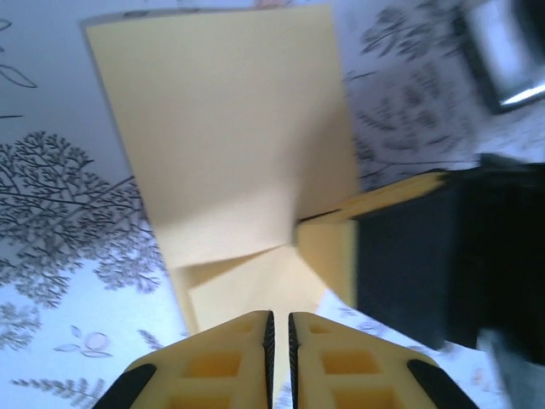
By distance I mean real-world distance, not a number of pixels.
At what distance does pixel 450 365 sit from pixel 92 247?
9.32 inches

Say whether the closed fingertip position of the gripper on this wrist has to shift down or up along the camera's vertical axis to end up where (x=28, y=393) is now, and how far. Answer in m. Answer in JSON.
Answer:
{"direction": "down", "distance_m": 0.034}

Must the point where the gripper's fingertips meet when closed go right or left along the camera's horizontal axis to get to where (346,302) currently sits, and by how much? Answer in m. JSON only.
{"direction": "right", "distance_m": 0.025}

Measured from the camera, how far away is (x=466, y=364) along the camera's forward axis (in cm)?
23.5

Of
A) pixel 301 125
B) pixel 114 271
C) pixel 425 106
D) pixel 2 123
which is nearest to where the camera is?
pixel 2 123

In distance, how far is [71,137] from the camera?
0.112 m

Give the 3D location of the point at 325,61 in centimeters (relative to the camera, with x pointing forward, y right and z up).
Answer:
(14.7, 2.2, 6.4)

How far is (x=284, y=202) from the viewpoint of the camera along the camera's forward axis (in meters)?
0.151

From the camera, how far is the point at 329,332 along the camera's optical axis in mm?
76

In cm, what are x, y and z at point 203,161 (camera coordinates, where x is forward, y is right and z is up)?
(13.2, -2.8, 1.7)

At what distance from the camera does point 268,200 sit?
0.482 ft

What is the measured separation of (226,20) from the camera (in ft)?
0.414

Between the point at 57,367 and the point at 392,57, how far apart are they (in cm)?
19.6

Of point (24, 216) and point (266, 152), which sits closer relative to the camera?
point (24, 216)

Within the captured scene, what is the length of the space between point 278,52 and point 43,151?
0.312 ft

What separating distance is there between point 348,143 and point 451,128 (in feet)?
0.239

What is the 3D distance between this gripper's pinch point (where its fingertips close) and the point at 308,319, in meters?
0.014

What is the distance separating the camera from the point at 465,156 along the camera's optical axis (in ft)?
0.647

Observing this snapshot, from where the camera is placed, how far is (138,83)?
0.385 feet

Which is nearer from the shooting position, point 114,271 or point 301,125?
point 114,271

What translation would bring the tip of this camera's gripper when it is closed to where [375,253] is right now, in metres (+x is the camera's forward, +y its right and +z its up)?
(0.023, 0.034, 0.017)

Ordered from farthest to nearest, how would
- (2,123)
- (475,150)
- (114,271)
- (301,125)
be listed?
(475,150), (301,125), (114,271), (2,123)

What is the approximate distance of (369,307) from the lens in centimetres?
12.2

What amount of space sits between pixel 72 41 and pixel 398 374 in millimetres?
131

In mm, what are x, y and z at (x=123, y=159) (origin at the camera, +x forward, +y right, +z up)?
(120, -55, 16)

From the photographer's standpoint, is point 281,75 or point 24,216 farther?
point 281,75

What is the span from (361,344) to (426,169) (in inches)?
5.58
